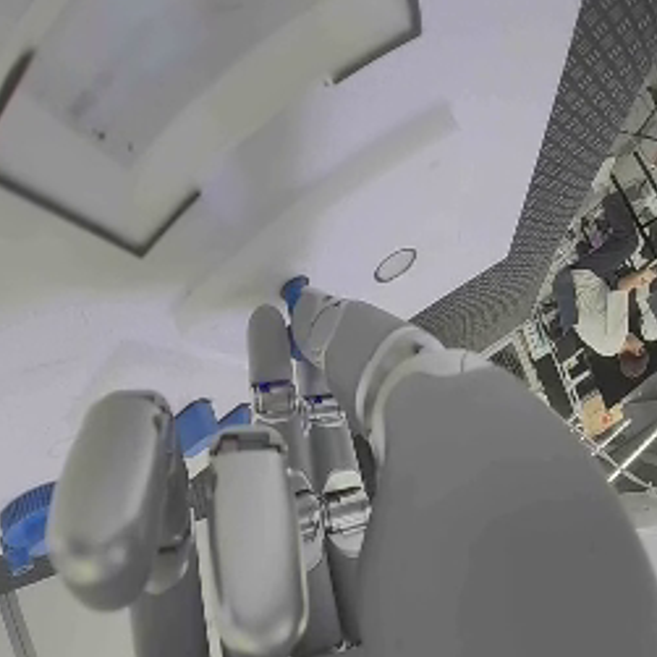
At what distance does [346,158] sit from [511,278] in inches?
9.97

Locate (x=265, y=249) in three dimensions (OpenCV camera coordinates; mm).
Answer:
(-20, -20, 115)

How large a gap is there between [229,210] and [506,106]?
0.322ft

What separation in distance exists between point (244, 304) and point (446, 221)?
9.3cm

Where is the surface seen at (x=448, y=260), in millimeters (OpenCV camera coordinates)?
(67, -33, 196)

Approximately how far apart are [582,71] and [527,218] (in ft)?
0.355

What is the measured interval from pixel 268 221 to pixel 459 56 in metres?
0.066

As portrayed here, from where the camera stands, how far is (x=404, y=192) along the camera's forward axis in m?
0.126

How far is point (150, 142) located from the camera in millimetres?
66

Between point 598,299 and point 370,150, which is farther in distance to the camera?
point 598,299

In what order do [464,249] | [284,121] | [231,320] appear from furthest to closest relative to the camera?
1. [464,249]
2. [231,320]
3. [284,121]

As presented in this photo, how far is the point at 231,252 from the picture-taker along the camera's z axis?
0.109 meters

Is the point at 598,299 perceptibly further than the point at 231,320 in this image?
Yes

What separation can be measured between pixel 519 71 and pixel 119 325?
5.71 inches

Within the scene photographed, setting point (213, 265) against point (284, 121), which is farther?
point (213, 265)

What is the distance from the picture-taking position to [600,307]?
1456 mm

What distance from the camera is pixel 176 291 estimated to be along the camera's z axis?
0.111m

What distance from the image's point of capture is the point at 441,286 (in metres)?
0.222

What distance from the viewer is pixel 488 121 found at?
11.6cm

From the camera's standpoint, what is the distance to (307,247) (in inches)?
4.87

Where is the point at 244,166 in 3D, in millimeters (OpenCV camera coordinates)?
(-21, -32, 85)

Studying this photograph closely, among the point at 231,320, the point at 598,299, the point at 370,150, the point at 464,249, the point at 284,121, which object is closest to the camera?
the point at 284,121

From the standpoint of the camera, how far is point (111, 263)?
0.290 ft
